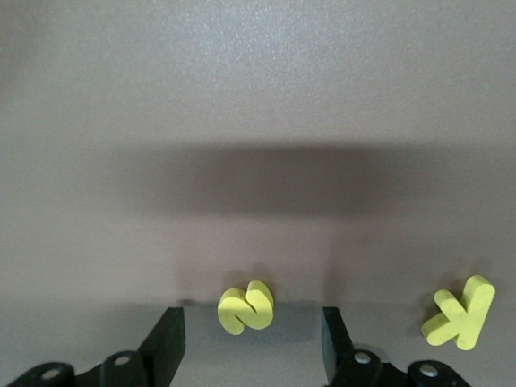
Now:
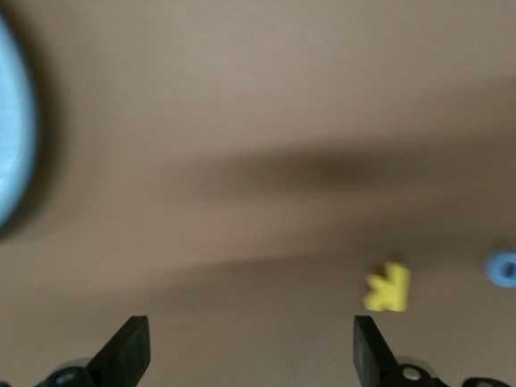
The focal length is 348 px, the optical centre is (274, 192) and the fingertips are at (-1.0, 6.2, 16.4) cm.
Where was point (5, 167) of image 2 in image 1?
out of view
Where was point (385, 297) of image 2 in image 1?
[456, 326]
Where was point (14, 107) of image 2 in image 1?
out of view
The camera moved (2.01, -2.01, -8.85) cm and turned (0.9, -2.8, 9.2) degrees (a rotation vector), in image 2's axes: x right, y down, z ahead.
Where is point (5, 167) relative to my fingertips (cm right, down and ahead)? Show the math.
Match in image 1: out of view, so can't triangulate
Depth by eye ~ 21.0 cm
Right of the camera ~ -16.4 cm
Down from the camera ~ -1.5 cm
From the fingertips = (right, down, depth) - fingertips = (-16.4, -1.5, 21.0) - (-1.0, 6.2, 16.4) = (-15.4, -7.7, 4.6) cm
Would closing now pinch that exact spot? no
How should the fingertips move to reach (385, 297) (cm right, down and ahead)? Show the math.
Match in image 1: (456, 326)
Lens distortion: small
With the camera's turn undone = (456, 326) rotated by (-0.9, 2.8, -9.2) degrees = (500, 303)
Disparity in x = 500 - 385 = 115 px
Pixels from centre = 500 - 274 = 226 px
Depth = (focal length * move right - pixels from centre * move ahead) / disparity = (348 * 2.01 - 226 * (-8.85)) / 115 = (699.48 - (-2000.1)) / 115 = 2699.58 / 115 = 23.5 cm
Right of the camera = (x - centre x) * depth / focal length = (385 - 274) * 23.5 / 348 = 7.5 cm
Down from the camera = (y - centre y) * depth / focal length = (297 - 192) * 23.5 / 348 = 7.1 cm
From the fingertips = (right, down, depth) - fingertips = (7.5, 7.1, 23.5) - (-1.0, 6.2, 16.4) = (8.5, 0.9, 7.1) cm
Would closing now pinch that exact spot? no
